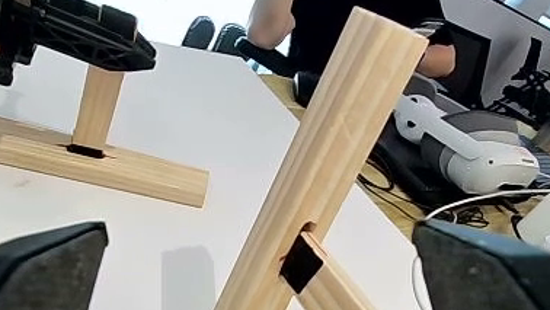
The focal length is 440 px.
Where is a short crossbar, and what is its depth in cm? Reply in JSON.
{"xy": [98, 108], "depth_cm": 34.6}
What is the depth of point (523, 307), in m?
0.063
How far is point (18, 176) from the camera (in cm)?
34.1
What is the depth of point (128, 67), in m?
0.314
